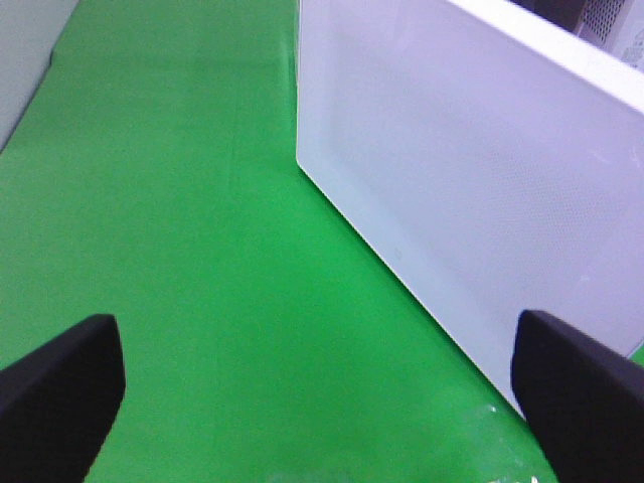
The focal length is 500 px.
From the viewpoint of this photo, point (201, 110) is 636 mm away.
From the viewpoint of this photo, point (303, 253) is 487 mm away.
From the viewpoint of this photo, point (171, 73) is 687 mm away.
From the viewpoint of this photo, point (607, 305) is 280 mm away.
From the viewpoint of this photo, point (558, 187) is 278 mm away.
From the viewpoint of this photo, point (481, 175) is 325 mm away.
